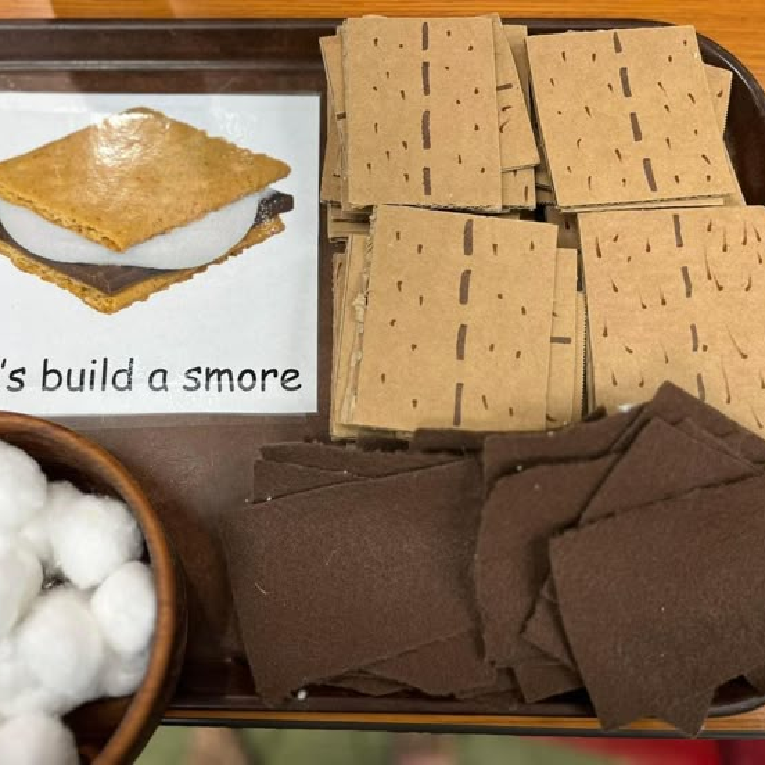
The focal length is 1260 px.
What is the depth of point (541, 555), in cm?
45.6
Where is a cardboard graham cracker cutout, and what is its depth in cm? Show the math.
Pixel: (455, 323)
Endpoints: (435, 426), (474, 218)
Size in the image = sqrt((474 - 435)**2 + (426 - 218)**2) = 212 px
Real size ~ 8.3 cm
Depth = focal length * real size / size in the image = 1260 * 8.3 / 212 = 49.3 cm
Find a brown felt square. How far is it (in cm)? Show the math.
Pixel: (348, 575)
Endpoints: (240, 625), (464, 517)
Size in the image = sqrt((464 - 240)**2 + (625 - 517)**2) = 249 px
Real size ~ 9.3 cm
Depth = focal length * real size / size in the image = 1260 * 9.3 / 249 = 47.1 cm
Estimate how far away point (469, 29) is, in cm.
53.4
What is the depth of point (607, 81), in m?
0.527
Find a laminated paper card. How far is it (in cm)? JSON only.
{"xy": [122, 257], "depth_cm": 54.6}
